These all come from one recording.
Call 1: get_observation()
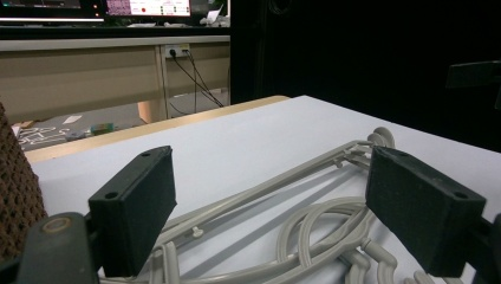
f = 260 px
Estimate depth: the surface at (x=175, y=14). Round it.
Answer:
About 7 ft.
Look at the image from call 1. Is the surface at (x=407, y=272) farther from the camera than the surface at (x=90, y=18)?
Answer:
Nope.
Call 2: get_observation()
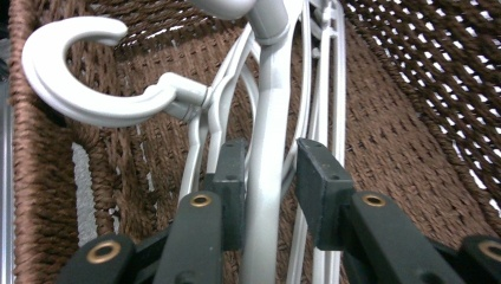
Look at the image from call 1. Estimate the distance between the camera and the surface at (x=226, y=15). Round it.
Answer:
About 7 ft.
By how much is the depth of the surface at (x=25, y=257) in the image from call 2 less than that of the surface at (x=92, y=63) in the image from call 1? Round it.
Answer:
5 ft.
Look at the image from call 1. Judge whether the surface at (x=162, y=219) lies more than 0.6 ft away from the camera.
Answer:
Nope.
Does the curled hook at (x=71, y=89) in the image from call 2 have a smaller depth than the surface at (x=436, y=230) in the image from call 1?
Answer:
Nope.
